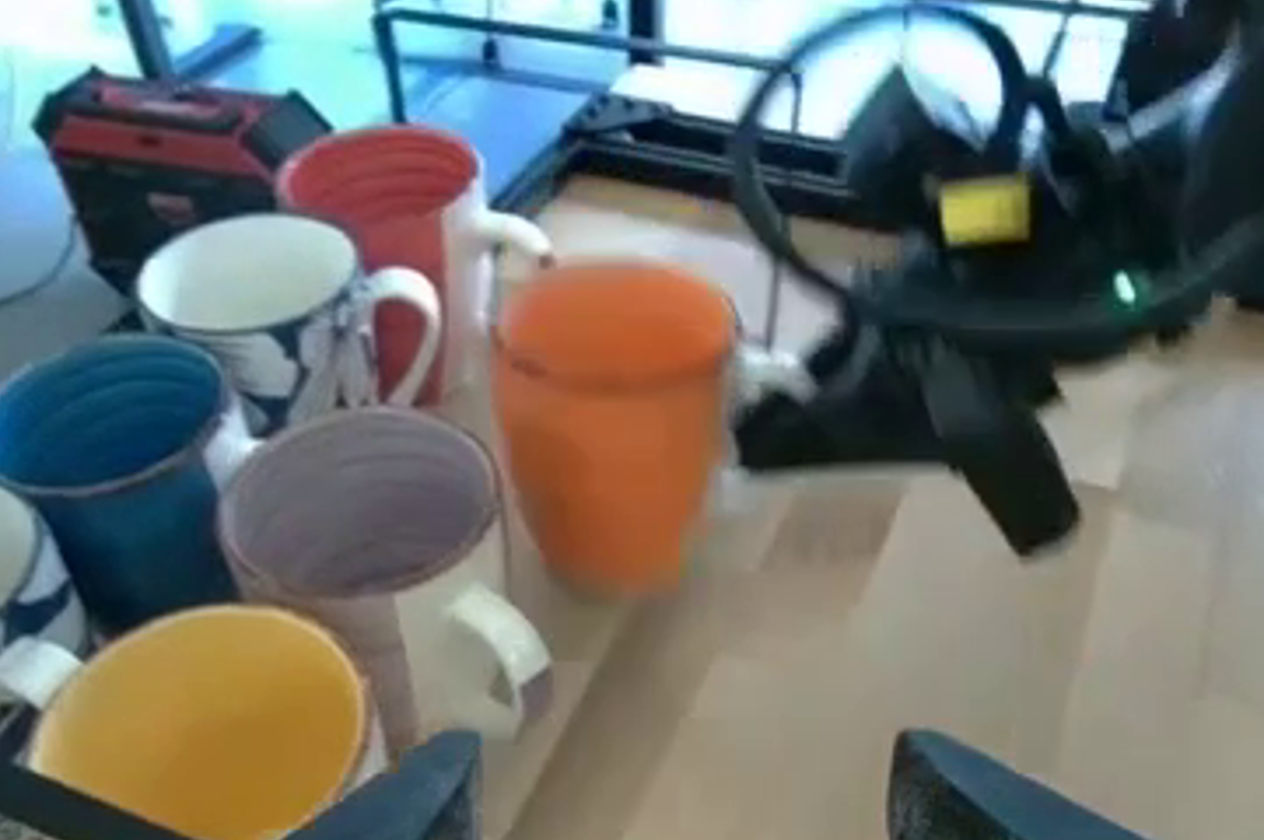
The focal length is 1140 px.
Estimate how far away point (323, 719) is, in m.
0.32
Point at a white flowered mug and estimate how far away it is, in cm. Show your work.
Pixel: (260, 288)
Opposite edges: (189, 339), (432, 286)
Size in the image = √((432 − 189)² + (339 − 286)²) = 249 px
True size ≈ 9.6 cm
Depth = focal length × true size / size in the image = 1140 × 9.6 / 249 = 44.0 cm
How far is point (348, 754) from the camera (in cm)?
29.7
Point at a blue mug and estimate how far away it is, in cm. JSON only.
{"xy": [113, 439], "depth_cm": 40.5}
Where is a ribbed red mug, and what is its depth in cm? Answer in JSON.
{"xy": [383, 180], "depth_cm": 49.8}
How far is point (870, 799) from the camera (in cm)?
43.8
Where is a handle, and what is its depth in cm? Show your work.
Pixel: (477, 614)
Opposite edges: (493, 593), (516, 731)
Size in the image = √((516 − 493)² + (731 − 593)²) = 140 px
True size ≈ 4.3 cm
Depth = focal length × true size / size in the image = 1140 × 4.3 / 140 = 35.0 cm
